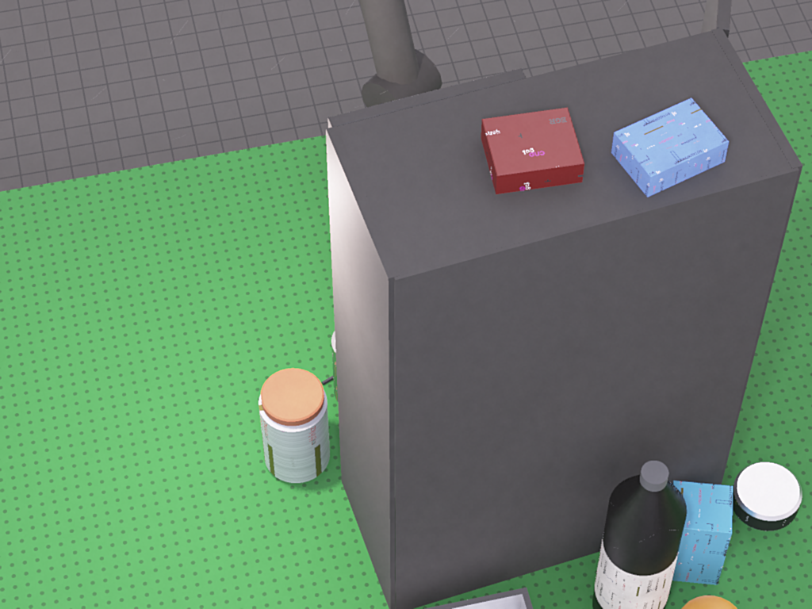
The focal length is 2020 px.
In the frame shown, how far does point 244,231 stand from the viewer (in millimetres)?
2779

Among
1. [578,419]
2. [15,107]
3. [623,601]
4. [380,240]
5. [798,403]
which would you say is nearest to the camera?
[380,240]

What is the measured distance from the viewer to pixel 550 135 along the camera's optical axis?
1.95 metres

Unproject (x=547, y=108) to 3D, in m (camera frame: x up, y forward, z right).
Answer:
(0.196, 2.009, 0.141)

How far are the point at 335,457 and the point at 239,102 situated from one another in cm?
155.5

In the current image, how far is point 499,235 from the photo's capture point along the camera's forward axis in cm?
191.6

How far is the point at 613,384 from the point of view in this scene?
2174 mm

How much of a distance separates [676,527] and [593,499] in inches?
6.24

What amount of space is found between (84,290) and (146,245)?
0.358 feet

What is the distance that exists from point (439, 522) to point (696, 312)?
1.309ft

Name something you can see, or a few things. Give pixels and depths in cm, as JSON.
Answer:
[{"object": "bottle", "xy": [640, 541], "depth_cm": 223.4}, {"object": "box", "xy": [704, 532], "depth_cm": 236.3}]

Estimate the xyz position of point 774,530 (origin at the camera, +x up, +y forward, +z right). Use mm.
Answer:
(-281, 2503, 457)

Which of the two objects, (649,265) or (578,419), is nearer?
(649,265)

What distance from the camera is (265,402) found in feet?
8.01

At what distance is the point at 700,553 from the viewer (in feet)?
7.89

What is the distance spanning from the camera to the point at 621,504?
2237 mm

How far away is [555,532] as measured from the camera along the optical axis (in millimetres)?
2408

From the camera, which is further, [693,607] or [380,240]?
[693,607]
